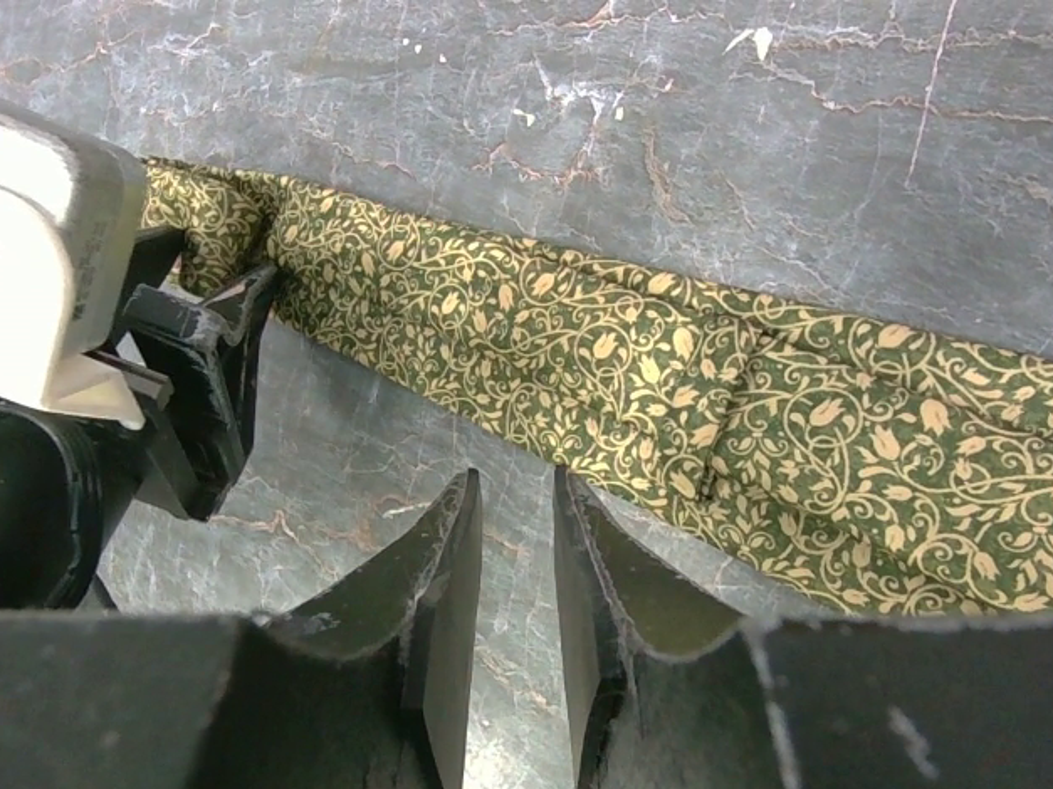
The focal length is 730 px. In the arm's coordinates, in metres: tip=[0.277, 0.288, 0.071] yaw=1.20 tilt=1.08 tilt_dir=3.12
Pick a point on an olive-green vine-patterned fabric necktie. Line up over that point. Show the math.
Olive-green vine-patterned fabric necktie: at (934, 474)
Where the gripper would land: (632, 482)
Offset right in the image: about 0.073 m
Offset up in the image: about 0.003 m
Image right, in the arm's axes = (cos(yaw), sin(yaw)) = (cos(1.20), sin(1.20)) = (0.362, 0.932)
Image up, in the arm's axes = (-sin(yaw), cos(yaw)) = (-0.932, 0.362)
Move = offset right * image right + offset up * image up = 0.073 * (0.362, 0.932) + 0.003 * (-0.932, 0.362) = (0.024, 0.069) m
Target = tip + move = (0.277, 0.288) + (0.024, 0.069) = (0.301, 0.357) m
Length of the move = sqrt(0.024^2 + 0.069^2) = 0.073 m
Lined up before moving (within 0.02 m)? 0.073 >= 0.02, so no
